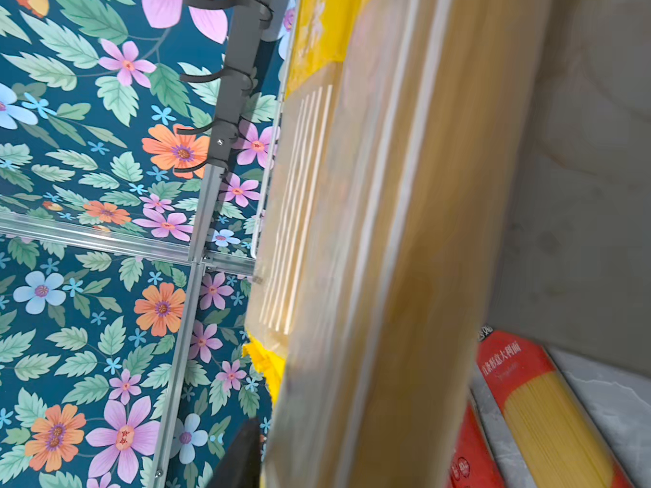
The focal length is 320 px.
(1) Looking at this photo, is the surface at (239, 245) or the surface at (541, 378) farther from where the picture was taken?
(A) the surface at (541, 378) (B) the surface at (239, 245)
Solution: (B)
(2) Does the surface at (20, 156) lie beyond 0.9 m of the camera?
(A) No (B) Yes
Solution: (A)
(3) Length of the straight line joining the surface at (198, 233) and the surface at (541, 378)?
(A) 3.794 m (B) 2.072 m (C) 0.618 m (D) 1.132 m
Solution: (C)
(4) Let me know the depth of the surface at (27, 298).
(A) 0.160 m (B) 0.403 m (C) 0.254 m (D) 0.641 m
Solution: (D)
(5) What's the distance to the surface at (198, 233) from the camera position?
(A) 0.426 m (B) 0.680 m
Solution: (B)
